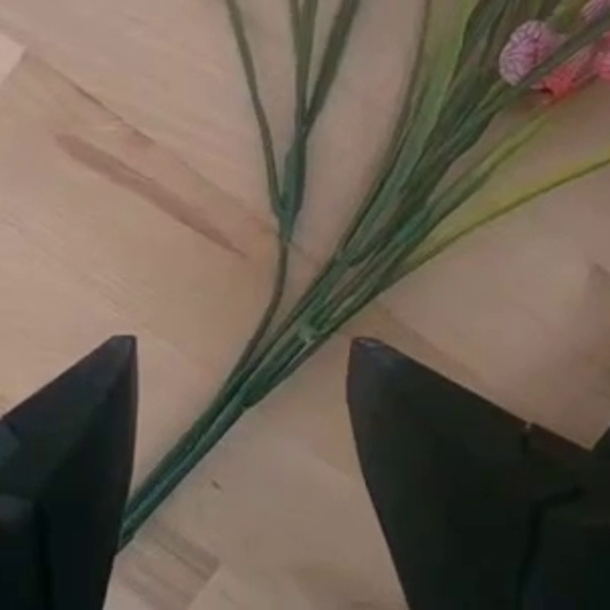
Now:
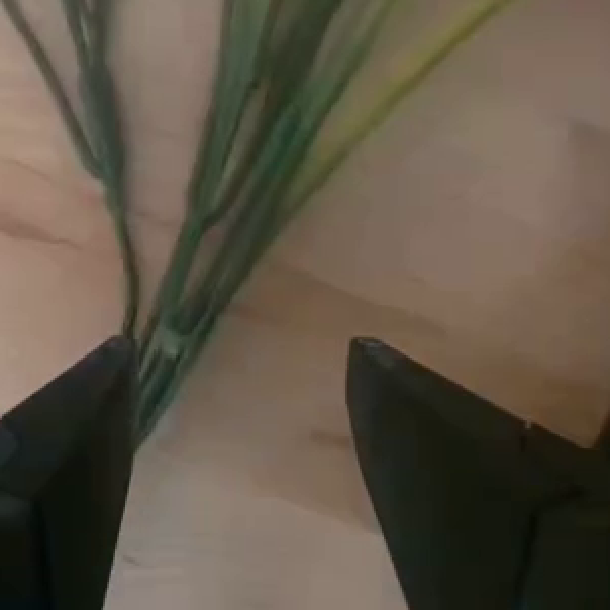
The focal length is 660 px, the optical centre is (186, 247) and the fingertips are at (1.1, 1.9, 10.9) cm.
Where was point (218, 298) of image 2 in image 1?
[342, 314]
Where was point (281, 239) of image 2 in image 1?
[393, 287]
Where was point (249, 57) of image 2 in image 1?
[407, 171]
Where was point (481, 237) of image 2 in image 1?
[518, 323]
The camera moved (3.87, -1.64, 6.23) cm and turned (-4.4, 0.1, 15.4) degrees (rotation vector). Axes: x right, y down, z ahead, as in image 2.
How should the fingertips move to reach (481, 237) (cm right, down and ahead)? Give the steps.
Match in image 1: (518, 323)
Lens distortion: small
Corrected for the turn = (518, 323) rotated by (4.4, -0.1, -15.4) degrees = (518, 182)
Disparity in y = 182 - 237 = -55 px
Pixels from centre = 182 - 247 = -65 px
Depth = (focal length * move down - pixels from centre * move ahead) / disparity = (660 * (-1.64) - (-65) * 6.23) / (-55) = (-1082.4 - (-404.95)) / (-55) = -677.45 / (-55) = 12.3 cm
Right of the camera = (x - centre x) * depth / focal length = (481 - 186) * 12.3 / 660 = 5.5 cm
Down from the camera = (y - centre y) * depth / focal length = (237 - 247) * 12.3 / 660 = -0.2 cm
Offset = (right, down, depth) - fingertips = (5.5, -0.2, 12.3) - (1.1, 1.9, 10.9) = (4.4, -2.1, 1.4) cm
Would closing now pinch that exact spot? no
